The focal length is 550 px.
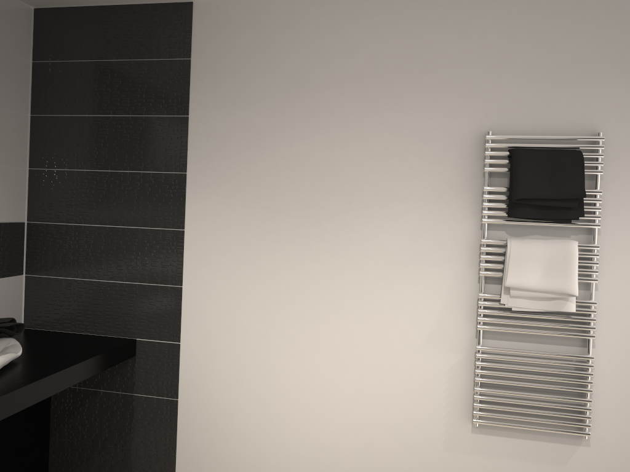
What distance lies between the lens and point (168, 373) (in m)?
2.70

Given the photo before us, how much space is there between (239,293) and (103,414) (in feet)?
3.18

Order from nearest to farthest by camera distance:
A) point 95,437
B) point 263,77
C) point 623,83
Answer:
point 623,83
point 263,77
point 95,437

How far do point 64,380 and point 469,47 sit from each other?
2.21 m

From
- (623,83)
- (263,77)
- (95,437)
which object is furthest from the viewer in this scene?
(95,437)

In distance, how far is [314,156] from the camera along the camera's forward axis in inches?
100

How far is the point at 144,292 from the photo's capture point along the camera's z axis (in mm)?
2726

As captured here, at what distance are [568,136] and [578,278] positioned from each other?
595 mm

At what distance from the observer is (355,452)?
2.52 meters

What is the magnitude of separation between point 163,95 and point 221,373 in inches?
54.9

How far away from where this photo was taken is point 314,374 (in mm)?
2555

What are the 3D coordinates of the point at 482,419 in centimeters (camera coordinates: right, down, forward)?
(74, 89, 240)

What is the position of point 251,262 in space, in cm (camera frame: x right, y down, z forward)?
(-30, 21, 261)

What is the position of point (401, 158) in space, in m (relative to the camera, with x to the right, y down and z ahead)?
(0.39, -0.27, 2.47)

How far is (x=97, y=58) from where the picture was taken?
2.77 metres

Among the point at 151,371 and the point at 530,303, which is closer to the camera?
the point at 530,303

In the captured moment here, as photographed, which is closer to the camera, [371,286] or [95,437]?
[371,286]

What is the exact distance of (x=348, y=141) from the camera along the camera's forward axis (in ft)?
8.25

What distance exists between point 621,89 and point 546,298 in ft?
3.05

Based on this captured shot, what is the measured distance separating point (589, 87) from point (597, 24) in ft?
0.87

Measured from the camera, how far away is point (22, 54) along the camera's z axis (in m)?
2.79

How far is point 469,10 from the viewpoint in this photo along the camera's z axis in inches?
94.6

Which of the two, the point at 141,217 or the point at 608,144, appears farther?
the point at 141,217
